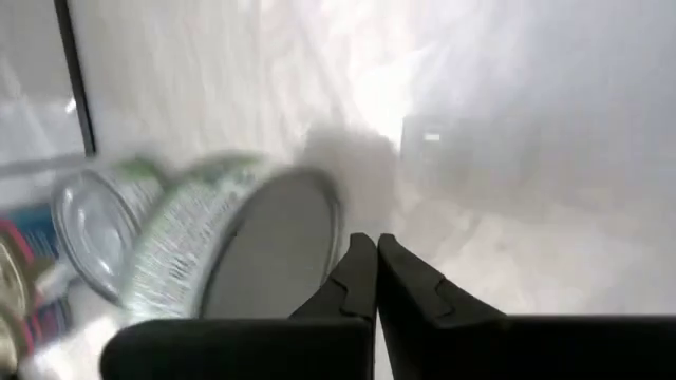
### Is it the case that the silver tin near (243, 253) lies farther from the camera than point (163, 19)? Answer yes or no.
No.

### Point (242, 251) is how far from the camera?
About 13.1 cm.

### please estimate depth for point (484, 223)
About 12.4 cm.

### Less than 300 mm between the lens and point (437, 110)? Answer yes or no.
Yes.

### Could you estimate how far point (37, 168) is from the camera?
About 26.2 cm.

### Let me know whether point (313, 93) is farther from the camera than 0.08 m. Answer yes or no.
Yes.

